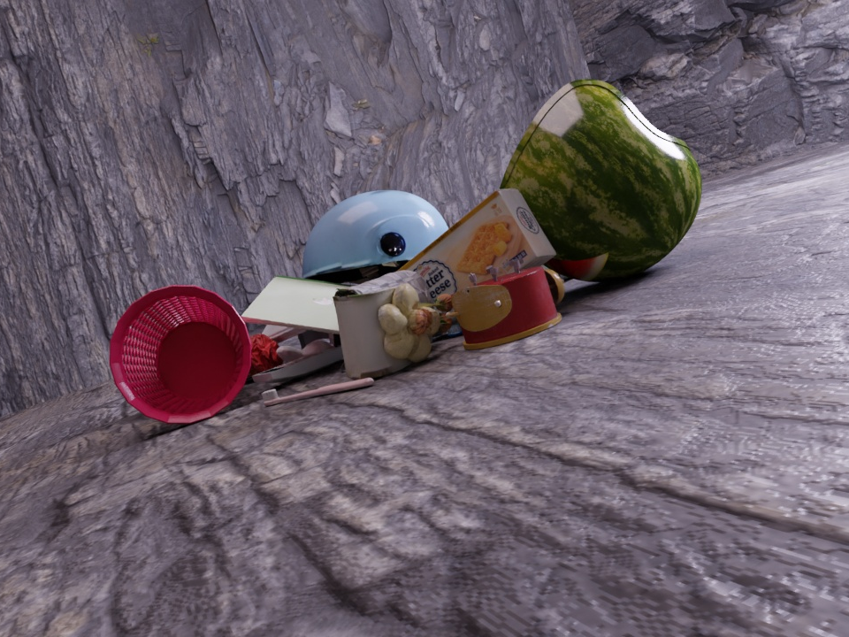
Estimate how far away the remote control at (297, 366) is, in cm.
118.5
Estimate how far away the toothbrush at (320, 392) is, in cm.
95.5
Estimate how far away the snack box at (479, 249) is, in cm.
107.0
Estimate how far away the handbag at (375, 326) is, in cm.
99.0
